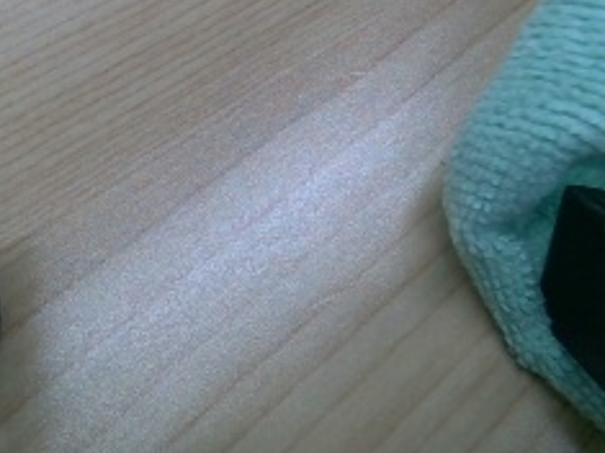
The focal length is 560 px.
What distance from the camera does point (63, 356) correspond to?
8.9 cm

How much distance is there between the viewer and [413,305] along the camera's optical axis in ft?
0.333

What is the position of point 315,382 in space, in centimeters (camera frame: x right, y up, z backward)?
(0.2, -2.6, -9.4)

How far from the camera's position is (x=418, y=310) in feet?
0.332

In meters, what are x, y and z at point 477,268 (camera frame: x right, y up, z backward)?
(0.026, -0.006, -0.089)

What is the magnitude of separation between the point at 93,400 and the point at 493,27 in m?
0.112

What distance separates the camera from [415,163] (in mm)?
112

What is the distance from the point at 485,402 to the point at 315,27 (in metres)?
0.081

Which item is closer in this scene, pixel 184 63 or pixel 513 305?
pixel 513 305

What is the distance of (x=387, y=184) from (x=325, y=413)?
0.044 meters

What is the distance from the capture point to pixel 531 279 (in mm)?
88

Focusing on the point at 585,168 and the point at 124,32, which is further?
the point at 124,32

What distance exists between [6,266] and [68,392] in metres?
0.025

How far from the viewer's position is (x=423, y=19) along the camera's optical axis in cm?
12.7

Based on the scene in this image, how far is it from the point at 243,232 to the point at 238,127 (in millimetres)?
23

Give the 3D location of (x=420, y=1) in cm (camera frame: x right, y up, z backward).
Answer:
(2.6, 5.1, -12.9)

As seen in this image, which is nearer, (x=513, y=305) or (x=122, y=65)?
(x=513, y=305)

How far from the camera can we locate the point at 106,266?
9.6cm

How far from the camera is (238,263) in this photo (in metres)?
0.099

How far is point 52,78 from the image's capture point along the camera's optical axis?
0.108 metres
